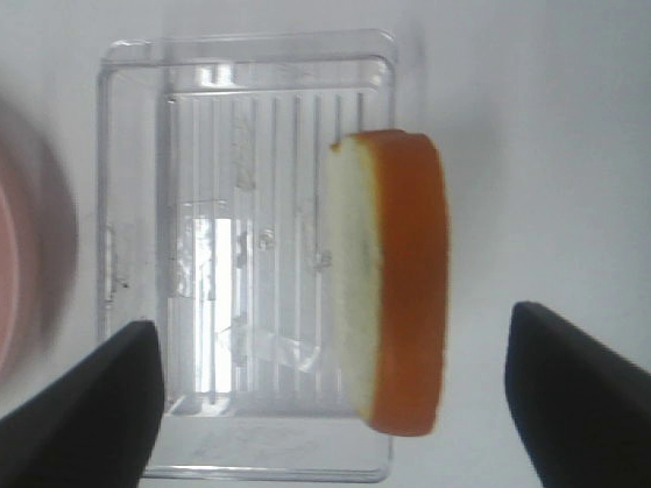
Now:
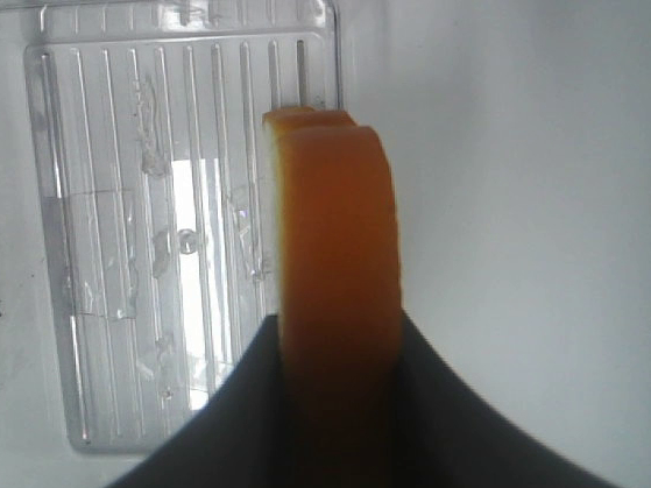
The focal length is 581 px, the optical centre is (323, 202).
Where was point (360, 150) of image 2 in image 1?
[415, 141]
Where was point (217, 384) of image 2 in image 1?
[279, 355]
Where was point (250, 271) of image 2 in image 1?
[311, 265]
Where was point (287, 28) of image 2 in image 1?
[350, 84]
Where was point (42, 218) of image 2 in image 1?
[157, 219]
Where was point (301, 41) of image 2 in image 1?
[360, 94]
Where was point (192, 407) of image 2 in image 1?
[258, 372]
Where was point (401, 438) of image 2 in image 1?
on the gripper
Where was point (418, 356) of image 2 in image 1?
on the gripper
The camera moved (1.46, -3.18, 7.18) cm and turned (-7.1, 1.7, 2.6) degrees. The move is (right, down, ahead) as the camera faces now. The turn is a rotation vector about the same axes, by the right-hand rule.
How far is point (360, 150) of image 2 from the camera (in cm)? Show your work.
Same point in image 1: (415, 141)
Lens distortion: small
With the camera's turn undone = (415, 141) rotated by (7.1, -1.7, -2.6) degrees = (395, 63)
Parallax in y = 63 - 150 = -87 px
Pixels from centre = 63 - 202 = -139 px
Depth = (focal length × move down - pixels from centre × move ahead) / parallax = (581 × (-3.18) - (-139) × 7.18) / (-87) = (-1847.58 - (-998.02)) / (-87) = -849.56 / (-87) = 9.8 cm
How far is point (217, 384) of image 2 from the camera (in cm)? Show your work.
Same point in image 1: (279, 355)
Lens distortion: small
With the camera's turn undone = (279, 355) rotated by (7.1, -1.7, -2.6) degrees = (268, 283)
Parallax in y = 283 - 384 = -101 px
Pixels from centre = 283 - 202 = 81 px
Depth = (focal length × move down - pixels from centre × move ahead) / parallax = (581 × (-3.18) - 81 × 7.18) / (-101) = (-1847.58 - 581.58) / (-101) = -2429.16 / (-101) = 24.1 cm
